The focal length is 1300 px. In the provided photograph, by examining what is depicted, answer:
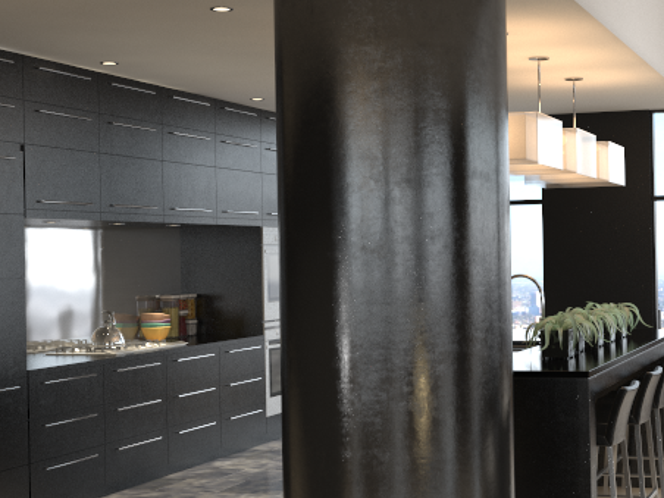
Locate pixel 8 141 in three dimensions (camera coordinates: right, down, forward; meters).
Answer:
(-1.69, -0.57, 7.10)

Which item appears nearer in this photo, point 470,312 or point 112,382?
point 470,312

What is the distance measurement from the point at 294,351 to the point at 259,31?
2488 mm

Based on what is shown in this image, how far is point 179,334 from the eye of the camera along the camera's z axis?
32.2 ft

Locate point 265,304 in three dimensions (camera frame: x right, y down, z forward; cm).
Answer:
(-49, 42, 985)

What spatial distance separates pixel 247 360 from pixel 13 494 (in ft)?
9.06

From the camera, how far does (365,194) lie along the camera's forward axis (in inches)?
175

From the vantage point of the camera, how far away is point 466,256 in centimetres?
454

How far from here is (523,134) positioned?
20.5ft

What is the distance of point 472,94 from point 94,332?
4383mm

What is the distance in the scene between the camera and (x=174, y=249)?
10025 mm

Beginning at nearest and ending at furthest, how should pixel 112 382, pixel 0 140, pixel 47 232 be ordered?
pixel 0 140 < pixel 112 382 < pixel 47 232

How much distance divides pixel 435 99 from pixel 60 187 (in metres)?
3.55

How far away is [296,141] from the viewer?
4506mm

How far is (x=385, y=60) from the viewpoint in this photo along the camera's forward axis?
4.44 m

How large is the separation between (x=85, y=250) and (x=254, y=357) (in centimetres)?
152

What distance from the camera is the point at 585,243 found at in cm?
1032

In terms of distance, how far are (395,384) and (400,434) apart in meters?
0.17

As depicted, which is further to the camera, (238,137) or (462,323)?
(238,137)

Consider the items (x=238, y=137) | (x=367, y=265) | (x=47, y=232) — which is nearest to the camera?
(x=367, y=265)

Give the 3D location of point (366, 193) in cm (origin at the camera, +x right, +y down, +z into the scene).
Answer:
(12, -19, 443)

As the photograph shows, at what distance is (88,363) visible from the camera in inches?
304

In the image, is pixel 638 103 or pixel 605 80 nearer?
pixel 605 80
